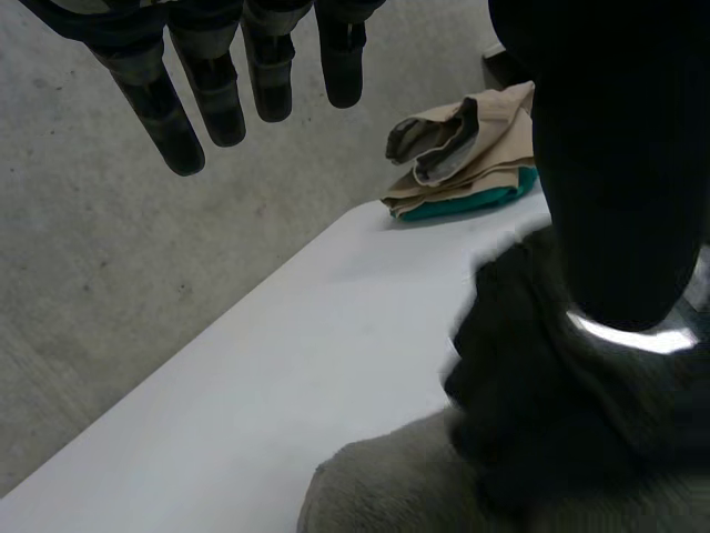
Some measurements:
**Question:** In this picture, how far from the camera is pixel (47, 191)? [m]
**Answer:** It's about 0.554 m away.

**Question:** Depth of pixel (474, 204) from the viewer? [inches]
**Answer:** Somewhere near 23.9 in.

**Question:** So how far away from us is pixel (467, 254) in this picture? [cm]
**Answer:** Somewhere near 51.3 cm.

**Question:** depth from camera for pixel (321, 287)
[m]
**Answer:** 0.626 m, roughly.

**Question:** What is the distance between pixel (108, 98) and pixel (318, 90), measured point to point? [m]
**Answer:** Estimated: 0.445 m.

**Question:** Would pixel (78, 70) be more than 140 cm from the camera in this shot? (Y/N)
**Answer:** N

